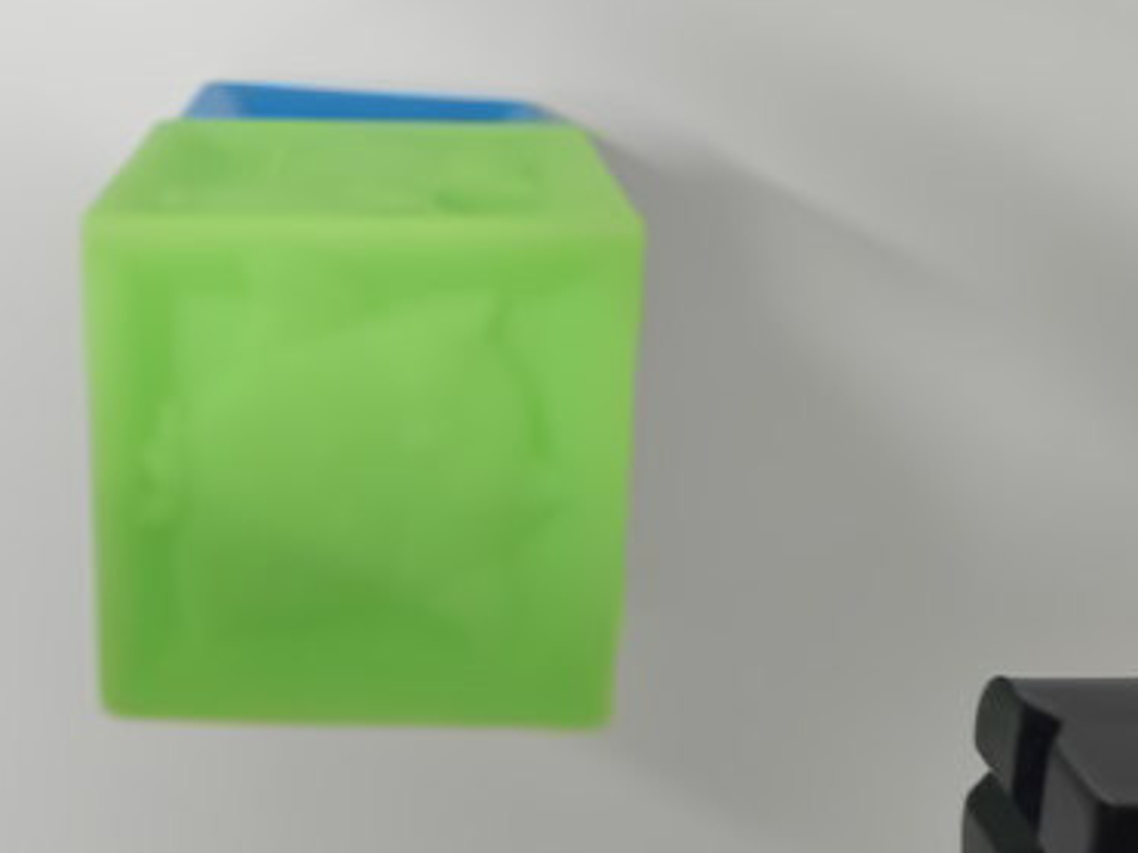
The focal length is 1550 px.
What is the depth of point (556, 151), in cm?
20.0
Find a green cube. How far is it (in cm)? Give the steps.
Position in the image: (360, 329)
Opposite edges: (94, 419), (631, 425)
Size in pixels = sqrt((631 - 94)^2 + (425 - 419)^2) = 537 px
Actual size ≈ 5.3 cm
Distance = focal length * actual size / size in pixels = 1550 * 5.3 / 537 = 15.3 cm
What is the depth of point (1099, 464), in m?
0.26
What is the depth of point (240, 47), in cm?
24.2
